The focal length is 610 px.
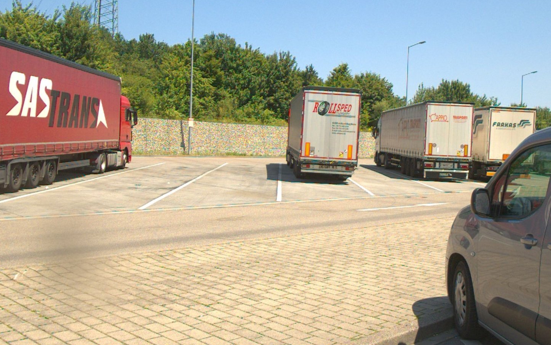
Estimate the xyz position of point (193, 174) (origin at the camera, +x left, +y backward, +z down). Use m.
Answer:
(3.75, -28.45, 0.06)

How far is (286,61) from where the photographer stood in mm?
61499

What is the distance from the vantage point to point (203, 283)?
6472mm

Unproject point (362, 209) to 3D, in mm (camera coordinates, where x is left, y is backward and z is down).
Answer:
(-2341, -16528, 933)

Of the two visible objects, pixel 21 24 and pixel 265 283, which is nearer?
pixel 265 283

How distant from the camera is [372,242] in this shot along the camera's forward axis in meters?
9.57

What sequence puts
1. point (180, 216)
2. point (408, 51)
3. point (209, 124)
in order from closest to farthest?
1. point (180, 216)
2. point (209, 124)
3. point (408, 51)

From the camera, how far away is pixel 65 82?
21.0 m

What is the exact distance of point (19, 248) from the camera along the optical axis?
29.8 ft

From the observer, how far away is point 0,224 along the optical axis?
12.1 m

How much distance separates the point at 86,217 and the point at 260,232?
4609mm

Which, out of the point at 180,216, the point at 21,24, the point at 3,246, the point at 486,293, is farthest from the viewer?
the point at 21,24

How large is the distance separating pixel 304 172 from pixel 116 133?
28.8 ft

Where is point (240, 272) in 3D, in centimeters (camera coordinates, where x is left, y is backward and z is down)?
(40, -710, 109)

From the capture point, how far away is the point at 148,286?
632 centimetres

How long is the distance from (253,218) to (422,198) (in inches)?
354

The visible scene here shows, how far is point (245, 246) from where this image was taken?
8705 millimetres

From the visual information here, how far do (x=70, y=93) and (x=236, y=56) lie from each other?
120 feet

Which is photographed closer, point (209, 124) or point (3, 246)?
point (3, 246)

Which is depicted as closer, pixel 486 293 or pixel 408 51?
pixel 486 293

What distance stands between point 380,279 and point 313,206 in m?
10.2

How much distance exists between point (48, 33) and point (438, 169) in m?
29.1

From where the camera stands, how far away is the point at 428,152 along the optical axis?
31771 mm
